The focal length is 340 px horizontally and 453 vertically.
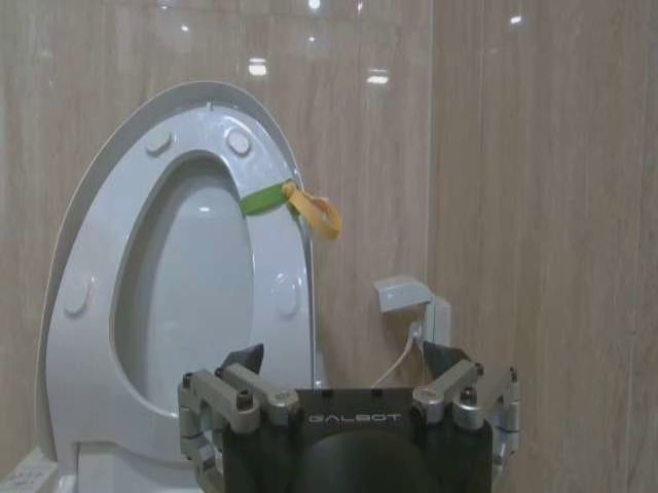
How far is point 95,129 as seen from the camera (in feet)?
2.585

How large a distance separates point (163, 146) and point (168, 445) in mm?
337

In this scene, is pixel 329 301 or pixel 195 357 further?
pixel 329 301

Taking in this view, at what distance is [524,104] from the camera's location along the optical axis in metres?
0.494

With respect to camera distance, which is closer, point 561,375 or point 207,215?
point 561,375

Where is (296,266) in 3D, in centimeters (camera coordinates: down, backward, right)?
(1.6, -48.7, -5.2)

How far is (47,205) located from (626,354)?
42.46 inches

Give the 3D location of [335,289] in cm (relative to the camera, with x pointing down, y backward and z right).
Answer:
(6.8, -80.3, 0.9)

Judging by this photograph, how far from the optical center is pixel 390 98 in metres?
0.830

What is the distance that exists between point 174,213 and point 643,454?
63.3 centimetres

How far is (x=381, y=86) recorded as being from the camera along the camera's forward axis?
0.830 metres

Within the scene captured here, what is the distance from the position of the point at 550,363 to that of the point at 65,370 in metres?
0.642

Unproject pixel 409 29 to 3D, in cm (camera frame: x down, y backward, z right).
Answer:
(-42.8, -84.0, 19.9)

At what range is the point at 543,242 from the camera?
44.7cm

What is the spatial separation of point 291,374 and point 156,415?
0.601 ft

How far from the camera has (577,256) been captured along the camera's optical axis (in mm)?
387

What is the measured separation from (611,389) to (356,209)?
56.1cm

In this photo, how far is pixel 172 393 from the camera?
1.679 ft

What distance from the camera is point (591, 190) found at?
0.369m

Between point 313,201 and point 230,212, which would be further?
point 230,212

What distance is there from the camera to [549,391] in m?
0.427

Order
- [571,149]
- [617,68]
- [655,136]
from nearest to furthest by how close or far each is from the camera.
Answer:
[655,136], [617,68], [571,149]

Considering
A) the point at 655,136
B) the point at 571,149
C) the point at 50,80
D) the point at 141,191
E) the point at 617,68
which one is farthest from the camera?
the point at 50,80
